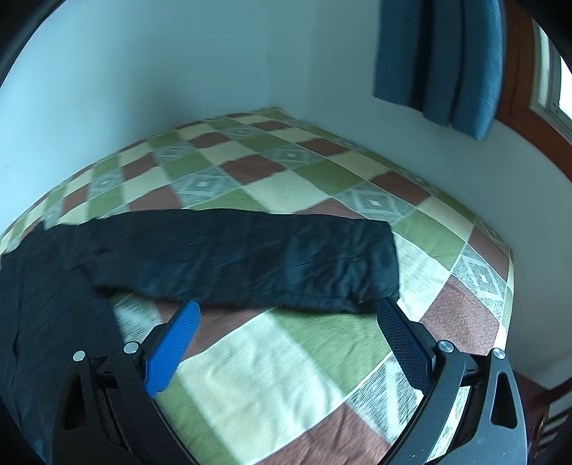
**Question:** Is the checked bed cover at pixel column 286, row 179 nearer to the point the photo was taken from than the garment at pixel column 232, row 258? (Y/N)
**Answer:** N

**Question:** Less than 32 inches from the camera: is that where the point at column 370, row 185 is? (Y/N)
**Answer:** Y

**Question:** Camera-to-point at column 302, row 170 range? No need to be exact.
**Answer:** 16 inches

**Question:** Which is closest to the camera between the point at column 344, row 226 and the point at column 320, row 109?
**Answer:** the point at column 344, row 226

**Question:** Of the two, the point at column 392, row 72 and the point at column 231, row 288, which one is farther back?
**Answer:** the point at column 392, row 72

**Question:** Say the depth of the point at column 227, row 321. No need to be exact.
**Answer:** 8 inches

